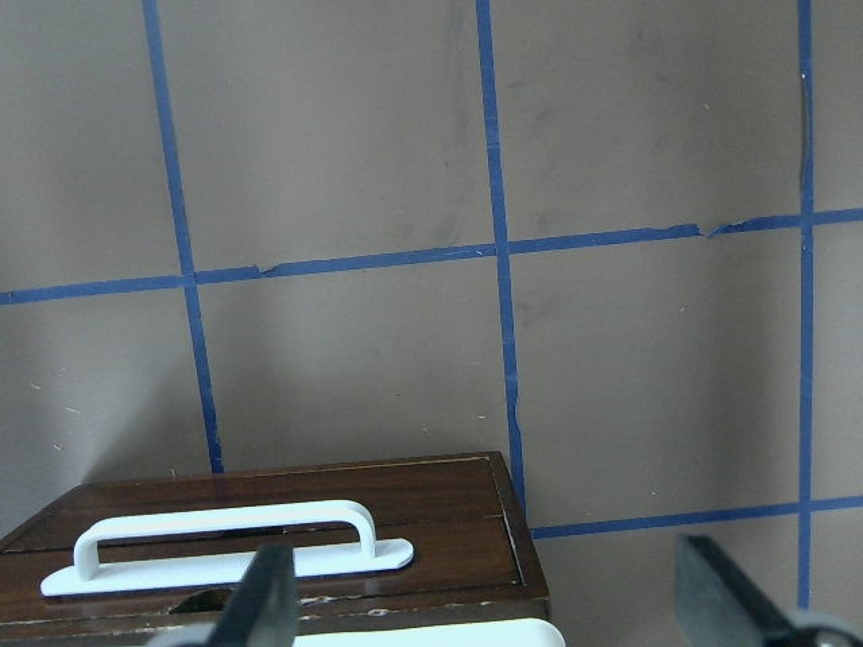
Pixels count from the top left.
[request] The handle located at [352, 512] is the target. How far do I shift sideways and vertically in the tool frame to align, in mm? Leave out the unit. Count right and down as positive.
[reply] (-57, 62)
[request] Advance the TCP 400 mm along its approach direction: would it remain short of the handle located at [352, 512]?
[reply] no
